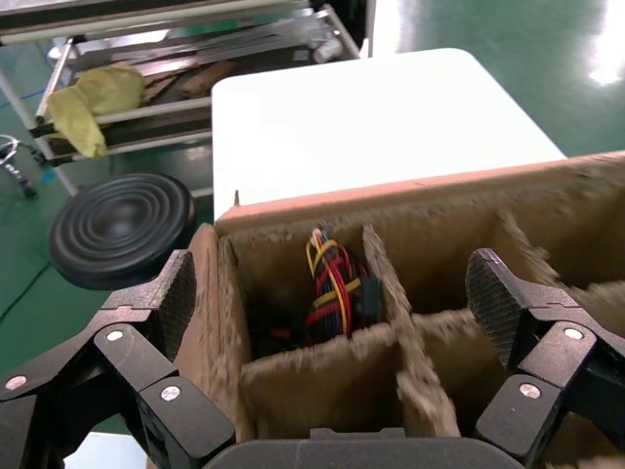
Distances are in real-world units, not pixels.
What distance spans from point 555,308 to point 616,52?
2.951m

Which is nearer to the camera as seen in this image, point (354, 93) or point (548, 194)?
point (548, 194)

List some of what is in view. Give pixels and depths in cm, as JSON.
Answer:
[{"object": "white tabletop", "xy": [372, 126], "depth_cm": 81.6}]

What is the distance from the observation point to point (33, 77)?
8.821 feet

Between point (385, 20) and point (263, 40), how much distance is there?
4.456 feet

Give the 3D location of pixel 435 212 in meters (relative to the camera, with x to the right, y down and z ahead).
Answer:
(0.081, -0.015, 0.284)

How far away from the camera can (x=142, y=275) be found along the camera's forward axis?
2.877 feet

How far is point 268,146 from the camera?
793 mm

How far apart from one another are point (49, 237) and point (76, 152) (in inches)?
23.09

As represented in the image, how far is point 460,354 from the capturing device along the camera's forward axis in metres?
0.248

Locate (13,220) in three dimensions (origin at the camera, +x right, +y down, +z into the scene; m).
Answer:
(-1.370, -0.065, 1.900)

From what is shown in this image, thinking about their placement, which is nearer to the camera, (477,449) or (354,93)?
(477,449)

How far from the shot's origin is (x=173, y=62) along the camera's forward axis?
1.689 metres

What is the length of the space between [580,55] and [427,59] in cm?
195.1

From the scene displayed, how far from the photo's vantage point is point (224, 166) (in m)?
0.759

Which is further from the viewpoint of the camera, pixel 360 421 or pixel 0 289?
pixel 0 289

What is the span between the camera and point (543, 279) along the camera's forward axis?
252 mm

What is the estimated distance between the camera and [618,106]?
2.054m
